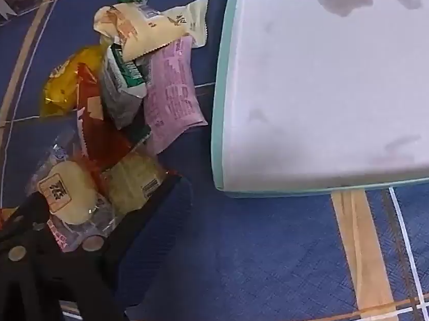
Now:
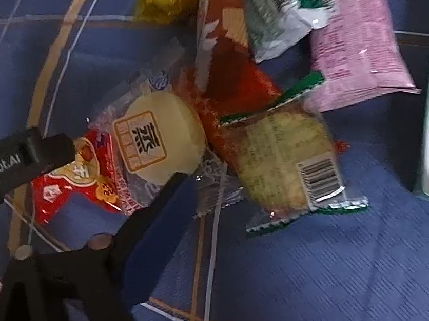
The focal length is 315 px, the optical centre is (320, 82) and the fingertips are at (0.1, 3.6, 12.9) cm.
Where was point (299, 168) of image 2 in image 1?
[142, 189]
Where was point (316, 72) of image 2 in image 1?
[146, 126]
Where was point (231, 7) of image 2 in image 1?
[92, 96]
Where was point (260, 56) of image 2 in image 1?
[119, 124]
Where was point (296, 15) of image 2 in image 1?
[127, 93]
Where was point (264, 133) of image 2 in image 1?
[120, 172]
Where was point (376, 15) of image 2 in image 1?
[175, 79]
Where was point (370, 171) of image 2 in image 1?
[198, 186]
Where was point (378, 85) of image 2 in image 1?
[183, 126]
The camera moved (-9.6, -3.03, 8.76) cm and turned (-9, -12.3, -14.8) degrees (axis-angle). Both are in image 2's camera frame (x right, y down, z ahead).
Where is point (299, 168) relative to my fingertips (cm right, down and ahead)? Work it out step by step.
In image 1: (142, 189)
Lens distortion: too large to triangulate
Depth by eye ≈ 14.8 cm
Right of the camera = (x - centre x) × depth / focal length = (299 - 320) × 14.8 / 315 = -1.0 cm
Down from the camera = (y - centre y) × depth / focal length = (168 - 82) × 14.8 / 315 = 4.0 cm
From the fingertips = (right, down, depth) - fingertips = (-1.0, 4.0, 14.8) - (0.1, 3.6, 12.9) = (-1.1, 0.4, 1.9) cm
If I closed now, would that point be between the fingertips? no
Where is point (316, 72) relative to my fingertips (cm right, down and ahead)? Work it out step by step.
In image 1: (146, 126)
Lens distortion: too large to triangulate
Depth by eye ≈ 17.0 cm
Right of the camera = (x - centre x) × depth / focal length = (316 - 320) × 17.0 / 315 = -0.2 cm
Down from the camera = (y - centre y) × depth / focal length = (72 - 82) × 17.0 / 315 = -0.5 cm
From the fingertips = (right, down, depth) - fingertips = (-0.2, -0.5, 17.0) - (0.1, 3.6, 12.9) = (-0.3, -4.1, 4.1) cm
If I closed now, would that point be between the fingertips? no
